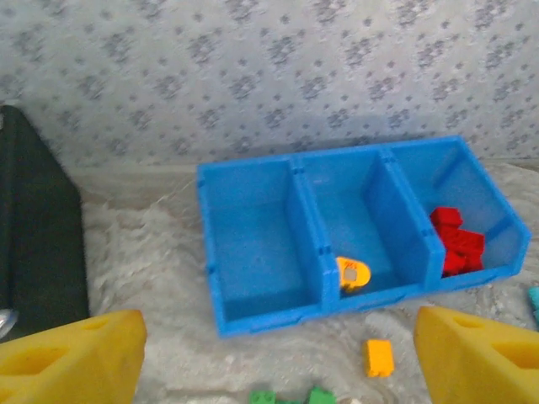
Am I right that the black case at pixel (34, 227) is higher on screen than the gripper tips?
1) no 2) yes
2)
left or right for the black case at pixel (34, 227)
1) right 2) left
2)
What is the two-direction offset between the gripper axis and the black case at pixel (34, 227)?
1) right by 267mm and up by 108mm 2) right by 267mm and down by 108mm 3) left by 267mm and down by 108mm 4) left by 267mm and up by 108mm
3)
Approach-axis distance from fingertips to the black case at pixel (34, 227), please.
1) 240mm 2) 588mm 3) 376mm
1)
